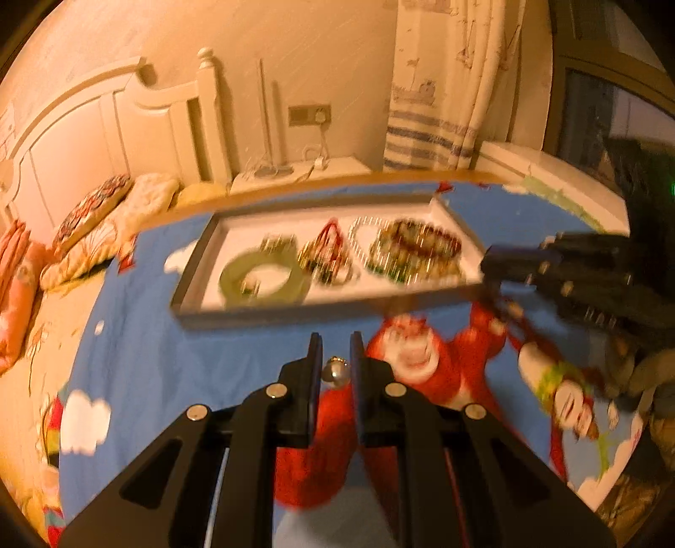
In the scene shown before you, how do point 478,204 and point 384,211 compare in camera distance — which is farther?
point 478,204

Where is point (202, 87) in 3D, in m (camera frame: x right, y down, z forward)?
(-0.481, -0.684, 0.657)

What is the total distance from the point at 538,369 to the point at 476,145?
658 millimetres

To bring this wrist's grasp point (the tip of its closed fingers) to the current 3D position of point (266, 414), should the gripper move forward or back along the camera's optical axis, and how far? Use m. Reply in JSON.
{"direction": "back", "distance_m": 0.063}

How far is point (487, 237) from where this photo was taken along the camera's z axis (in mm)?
300

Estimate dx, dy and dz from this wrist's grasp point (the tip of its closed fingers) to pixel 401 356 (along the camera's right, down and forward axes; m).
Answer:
(0.048, 0.023, 0.050)

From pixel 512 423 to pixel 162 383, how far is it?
0.858 feet

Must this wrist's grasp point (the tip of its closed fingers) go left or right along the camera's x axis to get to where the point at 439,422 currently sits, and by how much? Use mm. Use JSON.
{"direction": "right", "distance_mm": 29}

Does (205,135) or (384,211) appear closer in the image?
(384,211)

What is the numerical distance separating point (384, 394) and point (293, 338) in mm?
129

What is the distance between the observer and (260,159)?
38.35 inches

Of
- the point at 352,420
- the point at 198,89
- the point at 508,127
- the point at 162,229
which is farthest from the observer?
the point at 198,89

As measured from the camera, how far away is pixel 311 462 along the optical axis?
126mm

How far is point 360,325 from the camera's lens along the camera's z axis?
204mm

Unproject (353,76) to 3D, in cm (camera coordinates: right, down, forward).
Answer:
(6.9, -82.3, 83.4)

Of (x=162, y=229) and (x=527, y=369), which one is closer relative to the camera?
(x=527, y=369)

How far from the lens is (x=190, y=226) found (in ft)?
1.08

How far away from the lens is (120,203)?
616mm

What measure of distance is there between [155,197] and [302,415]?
929mm

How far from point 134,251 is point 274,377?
29.4 cm

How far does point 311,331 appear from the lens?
20.0 centimetres

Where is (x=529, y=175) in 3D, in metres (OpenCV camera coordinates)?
(0.448, -0.236, 0.447)

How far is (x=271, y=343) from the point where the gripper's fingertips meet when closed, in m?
0.08

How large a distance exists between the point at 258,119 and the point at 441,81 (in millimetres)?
697

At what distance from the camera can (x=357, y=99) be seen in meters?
0.91

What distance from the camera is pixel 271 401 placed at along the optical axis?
7.2cm

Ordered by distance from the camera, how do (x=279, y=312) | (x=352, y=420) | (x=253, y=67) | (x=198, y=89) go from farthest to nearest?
1. (x=253, y=67)
2. (x=198, y=89)
3. (x=279, y=312)
4. (x=352, y=420)
